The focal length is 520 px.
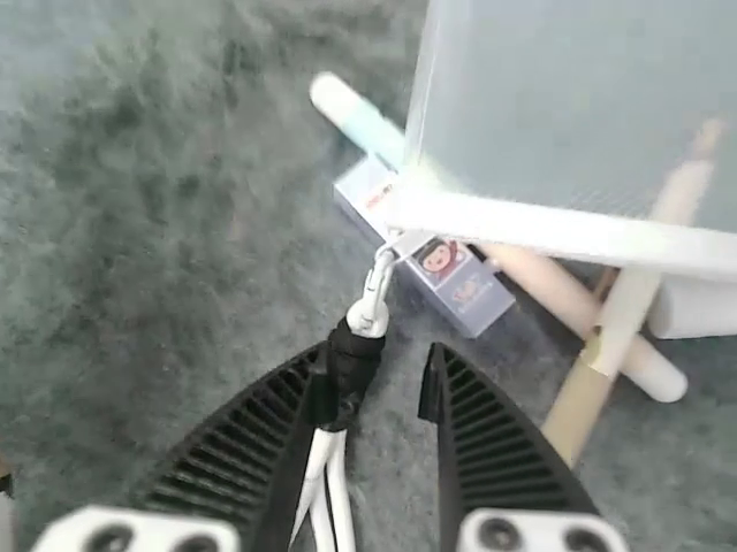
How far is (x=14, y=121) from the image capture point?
0.18 m

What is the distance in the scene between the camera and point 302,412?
4.27 inches

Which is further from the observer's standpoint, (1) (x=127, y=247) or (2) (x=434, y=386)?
(1) (x=127, y=247)

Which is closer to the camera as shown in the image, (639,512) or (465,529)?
(465,529)

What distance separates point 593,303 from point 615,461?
5.2 centimetres

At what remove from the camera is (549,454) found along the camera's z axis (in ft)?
0.31

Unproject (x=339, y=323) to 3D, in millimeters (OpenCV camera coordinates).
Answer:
(-12, 14, 157)

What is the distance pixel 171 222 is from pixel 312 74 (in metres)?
0.07

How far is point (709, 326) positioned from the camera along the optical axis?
14.8 cm

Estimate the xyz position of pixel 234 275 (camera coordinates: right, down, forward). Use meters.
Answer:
(-0.049, 0.000, 0.174)

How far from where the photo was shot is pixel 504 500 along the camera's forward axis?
8.3 cm

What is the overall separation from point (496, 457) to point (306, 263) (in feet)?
0.32

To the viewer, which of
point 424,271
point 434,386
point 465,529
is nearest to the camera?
point 465,529

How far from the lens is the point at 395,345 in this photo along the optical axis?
6.70 inches

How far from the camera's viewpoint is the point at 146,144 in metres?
0.18

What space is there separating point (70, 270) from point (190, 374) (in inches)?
2.18

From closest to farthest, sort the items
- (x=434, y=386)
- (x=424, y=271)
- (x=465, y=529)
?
(x=465, y=529), (x=434, y=386), (x=424, y=271)

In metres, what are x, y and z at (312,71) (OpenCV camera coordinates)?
(-0.022, -0.067, 0.171)

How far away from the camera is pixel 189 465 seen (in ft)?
0.29

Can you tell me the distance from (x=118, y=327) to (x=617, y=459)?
0.17 meters

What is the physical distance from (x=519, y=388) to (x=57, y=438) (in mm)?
160

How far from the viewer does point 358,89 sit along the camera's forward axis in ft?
0.56

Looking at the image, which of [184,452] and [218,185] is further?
[218,185]
